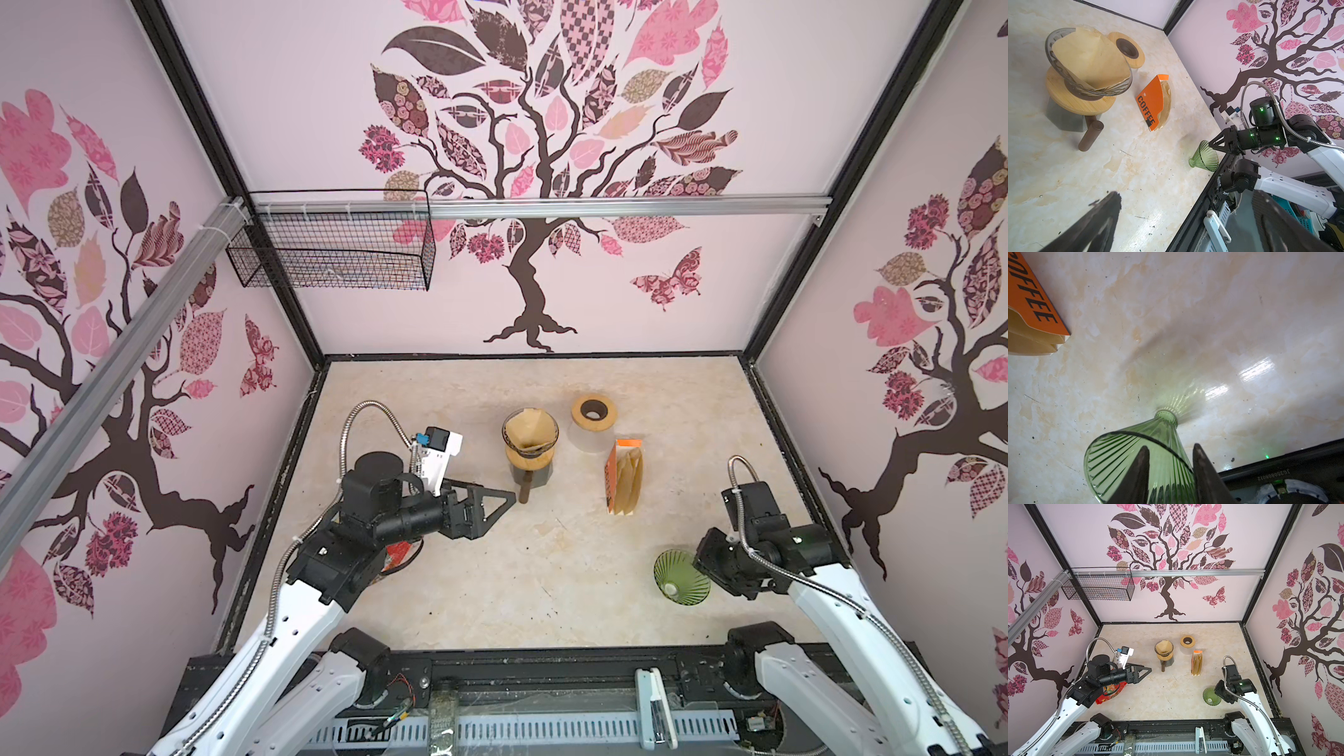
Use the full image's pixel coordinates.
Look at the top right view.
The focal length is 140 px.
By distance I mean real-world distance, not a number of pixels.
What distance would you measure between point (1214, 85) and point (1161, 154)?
0.521 metres

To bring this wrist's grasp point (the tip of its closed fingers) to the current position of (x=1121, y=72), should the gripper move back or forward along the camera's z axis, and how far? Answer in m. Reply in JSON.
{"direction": "forward", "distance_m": 0.154}

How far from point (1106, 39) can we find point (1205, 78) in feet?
2.097

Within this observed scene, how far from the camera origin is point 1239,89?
2.299ft

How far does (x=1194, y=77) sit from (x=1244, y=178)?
59.7 centimetres

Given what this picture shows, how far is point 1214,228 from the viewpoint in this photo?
40.2cm

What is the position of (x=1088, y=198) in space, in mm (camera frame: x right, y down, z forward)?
(-163, 126, 282)

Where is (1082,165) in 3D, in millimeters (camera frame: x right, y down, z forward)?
(-184, 72, 297)

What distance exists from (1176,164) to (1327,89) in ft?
2.117

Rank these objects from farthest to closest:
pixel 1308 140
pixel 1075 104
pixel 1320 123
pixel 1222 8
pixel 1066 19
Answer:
pixel 1222 8
pixel 1320 123
pixel 1066 19
pixel 1308 140
pixel 1075 104

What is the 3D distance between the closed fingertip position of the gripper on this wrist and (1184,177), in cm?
37.2

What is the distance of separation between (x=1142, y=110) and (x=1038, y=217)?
0.290 m

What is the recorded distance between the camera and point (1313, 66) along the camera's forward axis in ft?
1.674

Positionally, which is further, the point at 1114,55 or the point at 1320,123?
the point at 1320,123

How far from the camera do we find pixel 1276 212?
0.231ft

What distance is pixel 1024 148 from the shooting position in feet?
0.838

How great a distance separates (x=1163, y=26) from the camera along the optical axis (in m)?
0.815

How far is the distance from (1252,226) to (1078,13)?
0.936 m

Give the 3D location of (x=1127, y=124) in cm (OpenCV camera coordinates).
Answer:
(-13.1, -0.6, 39.8)

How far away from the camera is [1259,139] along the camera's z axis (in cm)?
37.9

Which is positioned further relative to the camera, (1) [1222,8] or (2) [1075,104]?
(1) [1222,8]

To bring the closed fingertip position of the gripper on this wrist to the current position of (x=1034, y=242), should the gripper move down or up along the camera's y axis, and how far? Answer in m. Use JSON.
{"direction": "down", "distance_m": 0.109}

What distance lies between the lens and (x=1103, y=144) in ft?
1.103

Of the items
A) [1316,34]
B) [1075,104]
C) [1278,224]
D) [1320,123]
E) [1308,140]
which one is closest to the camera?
[1278,224]

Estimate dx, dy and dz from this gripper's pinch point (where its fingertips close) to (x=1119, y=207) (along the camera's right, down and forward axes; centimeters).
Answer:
(-4.4, 0.5, 0.5)

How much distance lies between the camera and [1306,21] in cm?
48.6

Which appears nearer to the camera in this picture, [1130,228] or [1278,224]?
[1278,224]
